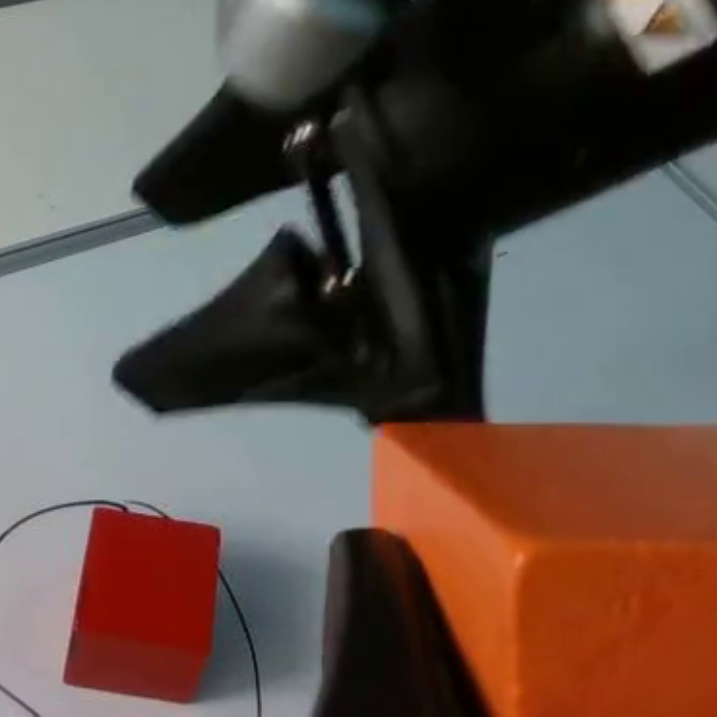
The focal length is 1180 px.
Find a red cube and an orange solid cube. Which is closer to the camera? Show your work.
Red cube: at (146, 601), depth: about 42.3 cm
Orange solid cube: at (624, 570), depth: about 8.9 cm
Compare the depths: 8.9 < 42.3
Closer to the camera: orange solid cube
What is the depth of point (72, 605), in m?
0.475
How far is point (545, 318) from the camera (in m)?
0.626
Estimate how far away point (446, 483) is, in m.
0.109
